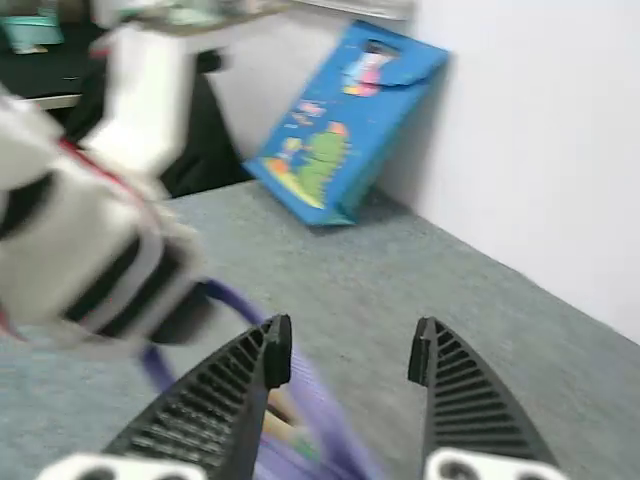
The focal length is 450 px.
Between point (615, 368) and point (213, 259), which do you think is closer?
point (615, 368)

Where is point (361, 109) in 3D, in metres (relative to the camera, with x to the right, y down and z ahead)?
(0.043, -0.175, 0.601)

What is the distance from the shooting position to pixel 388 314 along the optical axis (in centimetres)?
44.5

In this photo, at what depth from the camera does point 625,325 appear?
1.478ft

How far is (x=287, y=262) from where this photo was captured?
50.5cm

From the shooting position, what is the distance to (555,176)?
47.4cm

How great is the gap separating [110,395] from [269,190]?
0.36 metres

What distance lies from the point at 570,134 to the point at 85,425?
49.8 centimetres

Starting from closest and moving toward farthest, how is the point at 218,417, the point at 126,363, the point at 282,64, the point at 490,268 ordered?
the point at 218,417
the point at 126,363
the point at 490,268
the point at 282,64

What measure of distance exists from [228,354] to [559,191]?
458mm

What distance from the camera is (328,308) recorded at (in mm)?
447

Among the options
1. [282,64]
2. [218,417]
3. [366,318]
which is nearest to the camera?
[218,417]

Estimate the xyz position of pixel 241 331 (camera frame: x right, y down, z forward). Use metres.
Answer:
(-0.081, 0.084, 0.415)

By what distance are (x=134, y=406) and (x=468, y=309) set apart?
0.32 metres

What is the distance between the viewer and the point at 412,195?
25.28 inches

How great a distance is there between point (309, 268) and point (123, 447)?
1.382 ft

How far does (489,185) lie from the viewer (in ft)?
1.77

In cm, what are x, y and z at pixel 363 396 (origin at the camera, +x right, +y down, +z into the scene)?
(2.7, 12.6, 36.5)

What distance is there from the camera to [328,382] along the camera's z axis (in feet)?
1.23

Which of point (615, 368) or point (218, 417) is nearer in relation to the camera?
point (218, 417)

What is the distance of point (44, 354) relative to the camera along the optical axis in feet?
1.25

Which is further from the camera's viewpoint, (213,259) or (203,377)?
(213,259)

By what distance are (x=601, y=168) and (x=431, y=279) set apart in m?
0.20
